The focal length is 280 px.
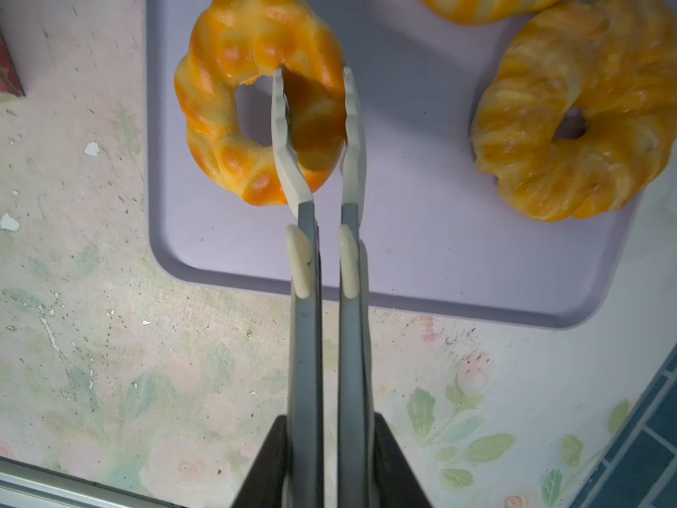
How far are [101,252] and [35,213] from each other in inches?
2.21

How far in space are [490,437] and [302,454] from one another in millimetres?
308

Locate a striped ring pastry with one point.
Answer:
(589,123)

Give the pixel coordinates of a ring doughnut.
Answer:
(228, 114)

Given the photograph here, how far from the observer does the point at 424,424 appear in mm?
284

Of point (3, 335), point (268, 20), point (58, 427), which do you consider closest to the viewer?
point (268, 20)

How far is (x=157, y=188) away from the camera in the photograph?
0.22 metres

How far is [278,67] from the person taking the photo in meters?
0.14

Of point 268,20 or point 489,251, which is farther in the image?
point 489,251

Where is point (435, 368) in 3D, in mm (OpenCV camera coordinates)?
(91, 102, 272)

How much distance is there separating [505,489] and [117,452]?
1.344 ft

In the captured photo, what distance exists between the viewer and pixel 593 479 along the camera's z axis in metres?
0.37

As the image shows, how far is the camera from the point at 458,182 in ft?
0.77

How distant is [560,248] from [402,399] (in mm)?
188

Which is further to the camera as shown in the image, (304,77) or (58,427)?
(58,427)

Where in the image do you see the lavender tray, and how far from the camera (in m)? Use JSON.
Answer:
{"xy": [439, 246], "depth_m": 0.245}

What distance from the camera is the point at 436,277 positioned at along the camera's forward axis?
0.823 ft

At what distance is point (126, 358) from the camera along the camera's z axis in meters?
0.25

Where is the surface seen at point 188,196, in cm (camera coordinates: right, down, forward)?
(-11.9, -4.2, 22.2)

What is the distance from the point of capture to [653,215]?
25.7cm
